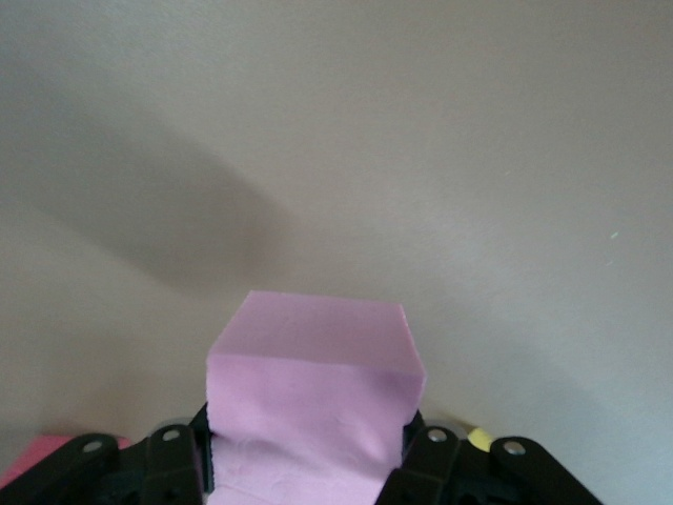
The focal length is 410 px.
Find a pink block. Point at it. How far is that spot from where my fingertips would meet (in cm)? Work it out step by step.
Where the fingertips would meet: at (314, 410), depth: about 16.4 cm
Pink block: at (317, 378), depth: about 11.2 cm
Forward = object depth - fingertip depth = 11.2 - 16.4 = -5.2 cm
Right of the fingertips: about 0.4 cm
Down from the fingertips: about -2.9 cm
Distance = sqrt(forward^2 + right^2 + down^2) = sqrt((-5.2)^2 + 0.4^2 + (-2.9)^2) = 6.0 cm
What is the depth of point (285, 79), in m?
0.241
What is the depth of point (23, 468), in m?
0.252
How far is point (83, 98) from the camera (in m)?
0.229
